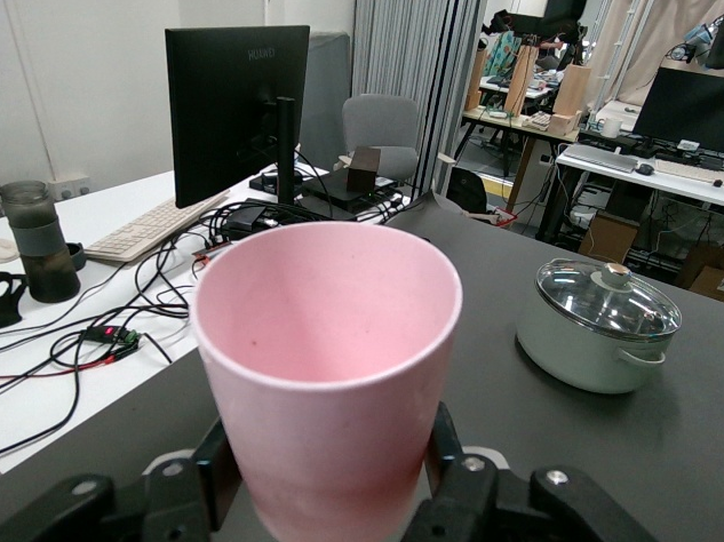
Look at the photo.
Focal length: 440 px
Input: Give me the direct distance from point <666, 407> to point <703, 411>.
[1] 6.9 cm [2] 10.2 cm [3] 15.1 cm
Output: 1
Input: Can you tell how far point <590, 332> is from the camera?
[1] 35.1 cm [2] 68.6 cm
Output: 2
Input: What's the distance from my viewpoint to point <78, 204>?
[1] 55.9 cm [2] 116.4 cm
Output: 2
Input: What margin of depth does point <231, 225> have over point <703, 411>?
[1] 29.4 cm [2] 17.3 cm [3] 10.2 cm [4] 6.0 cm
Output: 1
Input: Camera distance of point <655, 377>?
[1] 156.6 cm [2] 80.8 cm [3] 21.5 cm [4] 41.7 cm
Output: 2
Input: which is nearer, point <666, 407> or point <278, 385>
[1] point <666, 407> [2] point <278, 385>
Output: 2
